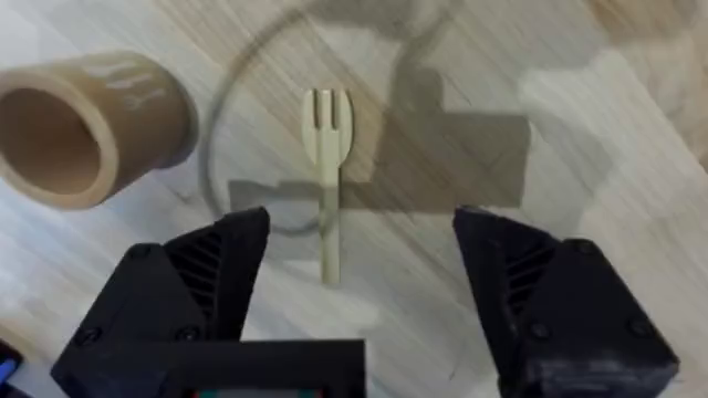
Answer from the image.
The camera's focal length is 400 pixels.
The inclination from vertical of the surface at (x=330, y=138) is 84°.
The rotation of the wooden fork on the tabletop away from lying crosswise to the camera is 89°.
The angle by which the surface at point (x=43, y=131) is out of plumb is 6°.
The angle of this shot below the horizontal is 63°.
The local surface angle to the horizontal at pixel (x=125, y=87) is 90°.
